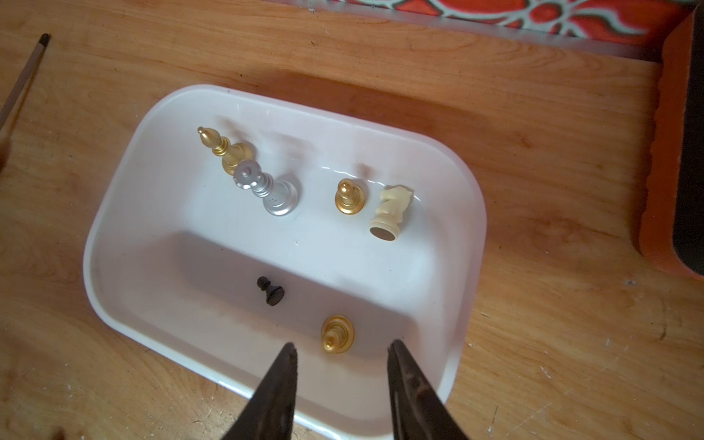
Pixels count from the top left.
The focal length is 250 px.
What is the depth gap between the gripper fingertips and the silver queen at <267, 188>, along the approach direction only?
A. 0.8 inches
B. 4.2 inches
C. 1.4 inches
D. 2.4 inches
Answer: B. 4.2 inches
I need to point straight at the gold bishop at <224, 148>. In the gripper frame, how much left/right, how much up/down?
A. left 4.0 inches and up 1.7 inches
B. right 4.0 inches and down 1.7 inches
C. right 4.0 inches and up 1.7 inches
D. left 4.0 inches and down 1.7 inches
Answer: A. left 4.0 inches and up 1.7 inches
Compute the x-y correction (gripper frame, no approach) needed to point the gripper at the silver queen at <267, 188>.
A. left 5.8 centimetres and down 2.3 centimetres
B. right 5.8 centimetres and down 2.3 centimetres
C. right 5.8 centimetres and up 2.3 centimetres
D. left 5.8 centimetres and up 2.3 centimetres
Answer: D. left 5.8 centimetres and up 2.3 centimetres
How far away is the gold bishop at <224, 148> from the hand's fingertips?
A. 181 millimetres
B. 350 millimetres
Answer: A. 181 millimetres
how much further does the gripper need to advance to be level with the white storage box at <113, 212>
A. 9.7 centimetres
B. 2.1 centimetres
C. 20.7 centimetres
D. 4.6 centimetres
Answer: A. 9.7 centimetres
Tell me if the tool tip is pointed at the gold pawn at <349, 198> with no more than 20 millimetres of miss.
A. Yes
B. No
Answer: A. Yes
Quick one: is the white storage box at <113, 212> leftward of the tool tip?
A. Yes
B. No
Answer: A. Yes
